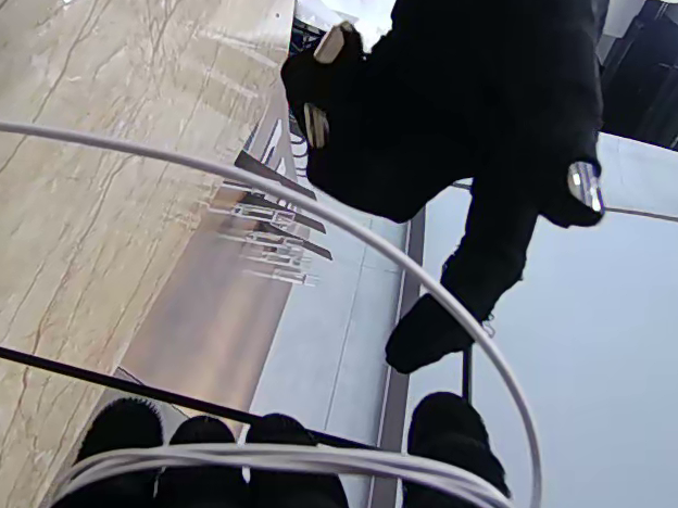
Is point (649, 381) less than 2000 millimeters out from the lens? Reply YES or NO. YES
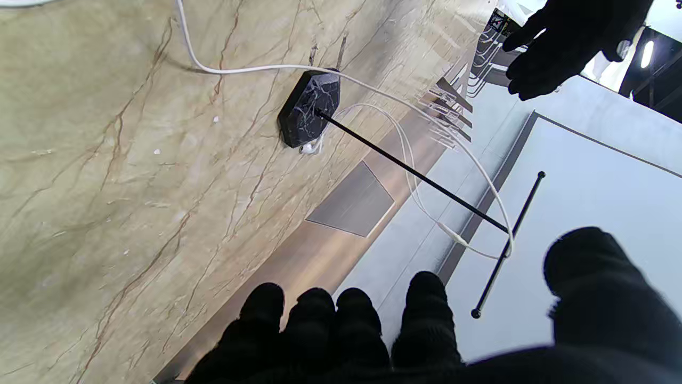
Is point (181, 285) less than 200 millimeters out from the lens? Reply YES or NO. NO
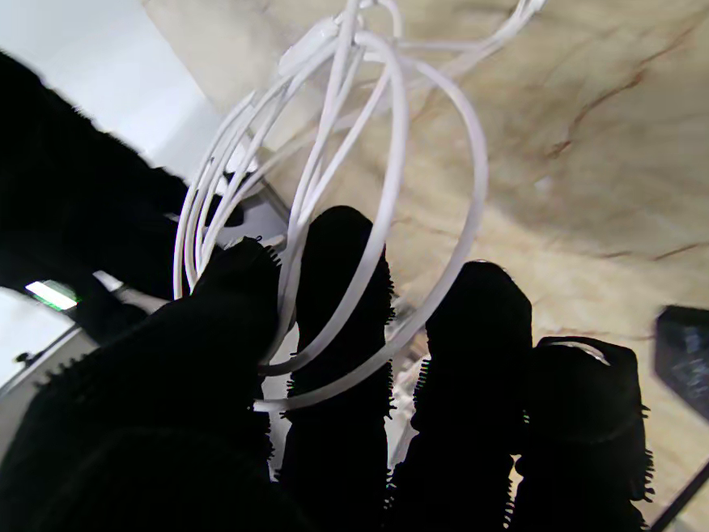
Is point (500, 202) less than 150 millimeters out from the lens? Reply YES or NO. NO
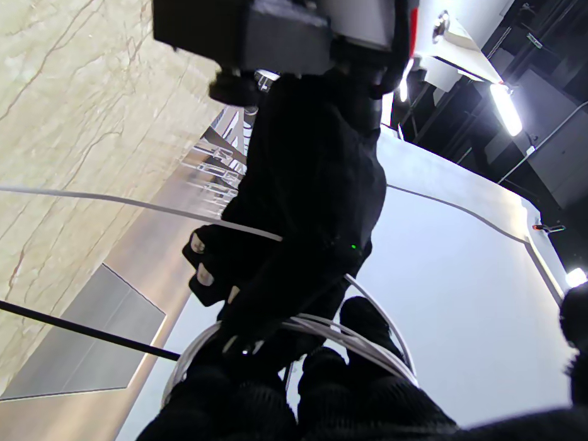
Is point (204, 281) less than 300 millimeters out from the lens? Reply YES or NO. YES
